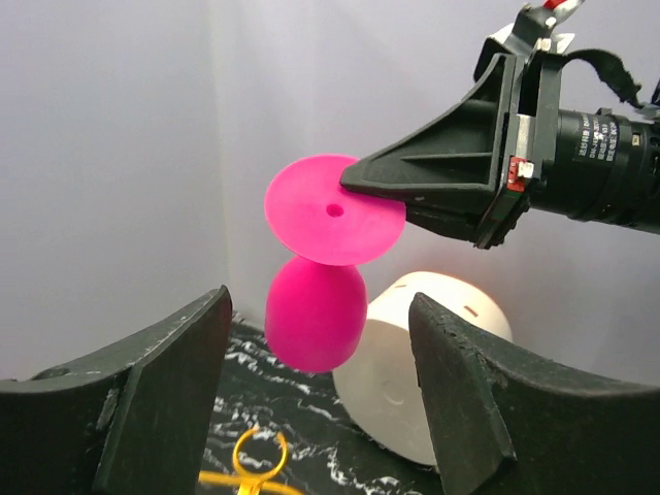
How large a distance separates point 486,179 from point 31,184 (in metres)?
0.65

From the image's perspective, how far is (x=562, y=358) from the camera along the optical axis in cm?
65.8

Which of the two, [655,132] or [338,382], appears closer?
[655,132]

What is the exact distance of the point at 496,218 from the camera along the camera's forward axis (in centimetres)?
21.3

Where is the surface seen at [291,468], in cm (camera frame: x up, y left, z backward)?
(-33.2, 4.7, -61.0)

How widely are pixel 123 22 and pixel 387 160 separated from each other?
0.65 meters

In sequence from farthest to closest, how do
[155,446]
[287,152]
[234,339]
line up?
[234,339] > [287,152] > [155,446]

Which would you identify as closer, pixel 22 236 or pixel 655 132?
pixel 655 132

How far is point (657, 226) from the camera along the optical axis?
21.3cm

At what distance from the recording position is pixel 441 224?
0.760 ft

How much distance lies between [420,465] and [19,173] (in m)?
0.74

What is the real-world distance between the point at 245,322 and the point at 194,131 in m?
0.45

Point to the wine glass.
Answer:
(315, 315)

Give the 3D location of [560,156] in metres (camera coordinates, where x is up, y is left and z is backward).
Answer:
(0.048, -0.122, -0.205)

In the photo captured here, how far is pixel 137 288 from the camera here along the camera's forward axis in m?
0.79

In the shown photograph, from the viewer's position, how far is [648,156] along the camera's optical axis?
198mm

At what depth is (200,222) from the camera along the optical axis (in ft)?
2.95

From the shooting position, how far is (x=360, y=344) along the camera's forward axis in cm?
58.7
